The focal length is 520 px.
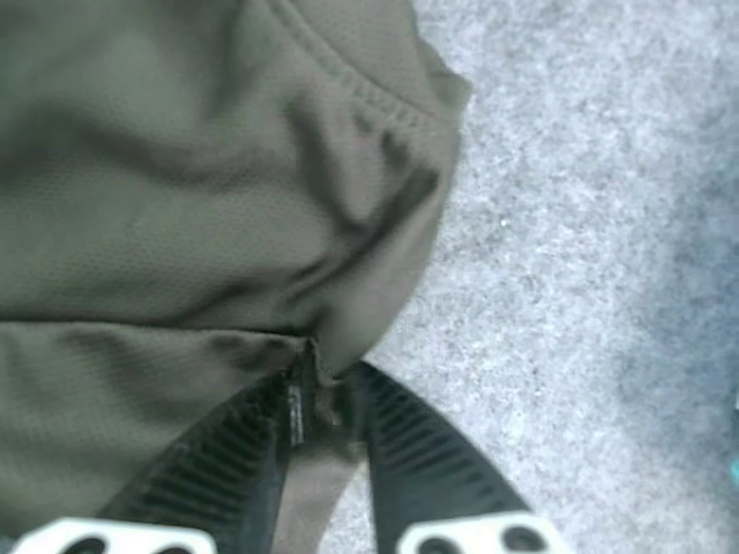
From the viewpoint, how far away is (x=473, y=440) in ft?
0.435

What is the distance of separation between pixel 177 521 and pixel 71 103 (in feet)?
0.267

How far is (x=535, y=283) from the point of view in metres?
0.129

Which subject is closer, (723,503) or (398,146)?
(398,146)

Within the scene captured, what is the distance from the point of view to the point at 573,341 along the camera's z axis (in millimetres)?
132

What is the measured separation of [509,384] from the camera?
0.432ft

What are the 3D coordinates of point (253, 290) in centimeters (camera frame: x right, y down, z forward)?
(-2.4, 0.4, 11.7)

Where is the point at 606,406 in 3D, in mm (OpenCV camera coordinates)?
(64, 35, 136)

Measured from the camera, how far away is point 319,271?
11.8cm

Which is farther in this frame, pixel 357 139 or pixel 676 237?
pixel 676 237

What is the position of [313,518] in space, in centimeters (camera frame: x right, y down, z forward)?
(-1.1, 5.8, 12.2)

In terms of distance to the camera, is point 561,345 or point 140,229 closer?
point 140,229

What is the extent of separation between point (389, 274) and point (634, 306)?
0.065m

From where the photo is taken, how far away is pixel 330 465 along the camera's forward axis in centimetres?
12.0

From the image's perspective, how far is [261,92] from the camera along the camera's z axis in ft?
0.355

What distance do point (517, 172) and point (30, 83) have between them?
0.106 m

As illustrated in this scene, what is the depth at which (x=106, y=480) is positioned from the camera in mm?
118

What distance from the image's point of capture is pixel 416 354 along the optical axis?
128 mm

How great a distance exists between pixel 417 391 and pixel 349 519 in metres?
0.034

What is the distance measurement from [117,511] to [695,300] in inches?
5.43
